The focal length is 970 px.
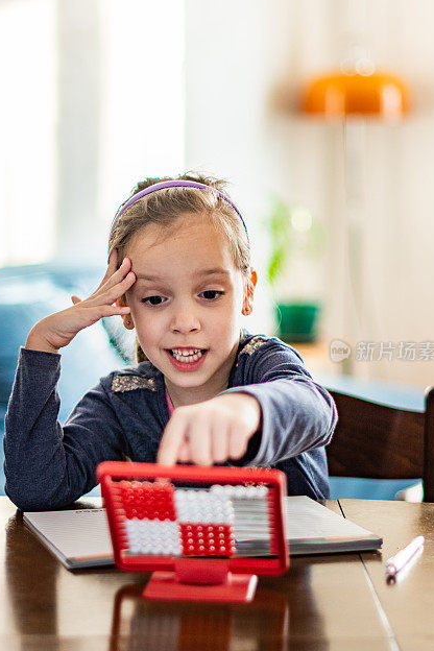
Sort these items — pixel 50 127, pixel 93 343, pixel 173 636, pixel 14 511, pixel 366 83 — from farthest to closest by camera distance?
pixel 366 83 → pixel 50 127 → pixel 93 343 → pixel 14 511 → pixel 173 636

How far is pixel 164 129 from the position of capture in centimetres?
378

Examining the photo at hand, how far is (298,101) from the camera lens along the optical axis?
471 cm

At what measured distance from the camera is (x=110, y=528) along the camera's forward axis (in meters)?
0.69

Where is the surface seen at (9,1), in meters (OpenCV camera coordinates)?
(-0.66, -1.03, 3.12)

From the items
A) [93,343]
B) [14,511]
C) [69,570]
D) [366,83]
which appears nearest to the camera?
[69,570]

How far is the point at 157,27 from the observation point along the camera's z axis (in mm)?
3726

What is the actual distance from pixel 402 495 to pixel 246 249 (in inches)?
34.7

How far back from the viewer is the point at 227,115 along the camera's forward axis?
416 cm

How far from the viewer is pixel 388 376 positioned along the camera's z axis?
4652 mm

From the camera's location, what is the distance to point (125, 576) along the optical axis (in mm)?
741

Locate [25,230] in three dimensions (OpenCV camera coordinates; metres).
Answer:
(-0.63, -0.32, 3.21)

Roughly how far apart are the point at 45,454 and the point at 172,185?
0.37m

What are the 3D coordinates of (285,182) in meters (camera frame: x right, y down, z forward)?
(0.33, -0.68, 4.62)

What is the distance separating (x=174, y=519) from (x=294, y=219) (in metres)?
3.84

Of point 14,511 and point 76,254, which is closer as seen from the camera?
point 14,511

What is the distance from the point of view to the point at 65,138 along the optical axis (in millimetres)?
3338

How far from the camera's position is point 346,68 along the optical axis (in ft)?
15.2

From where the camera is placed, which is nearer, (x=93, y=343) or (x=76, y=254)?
(x=93, y=343)

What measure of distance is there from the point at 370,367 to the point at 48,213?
2.03 m

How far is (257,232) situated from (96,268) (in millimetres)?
1484

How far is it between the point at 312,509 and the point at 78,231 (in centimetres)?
261

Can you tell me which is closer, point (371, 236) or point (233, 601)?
point (233, 601)
